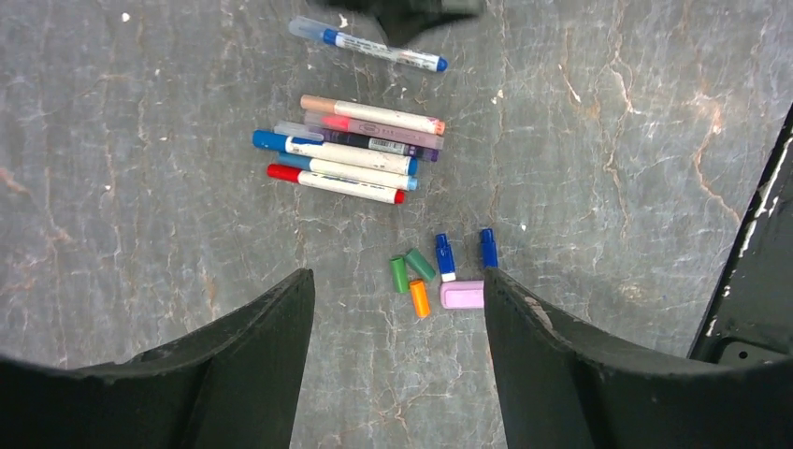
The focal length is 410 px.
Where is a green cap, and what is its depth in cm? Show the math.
Position in the image: (414, 259)
Opposite edges: (408, 252), (433, 277)
Apparent size = √((433 − 408)² + (277 − 252)²) = 35 px
True size ≈ 3.0 cm
Depth = focal length × true size / apparent size = 410 × 3.0 / 35 = 35.1 cm
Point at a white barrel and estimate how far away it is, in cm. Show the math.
Position in the image: (381, 194)
Opposite edges: (298, 177), (395, 196)
Apparent size = √((395 − 298)² + (196 − 177)²) = 99 px
True size ≈ 8.6 cm
Depth = focal length × true size / apparent size = 410 × 8.6 / 99 = 35.6 cm
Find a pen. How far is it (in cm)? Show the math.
Position in the image: (307, 28)
Opposite edges: (290, 23), (445, 69)
Apparent size = √((445 − 290)² + (69 − 23)²) = 162 px
True size ≈ 13.8 cm
Depth = focal length × true size / apparent size = 410 × 13.8 / 162 = 34.9 cm
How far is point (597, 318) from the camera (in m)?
0.34
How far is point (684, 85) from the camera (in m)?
0.31
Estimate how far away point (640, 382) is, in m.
0.05
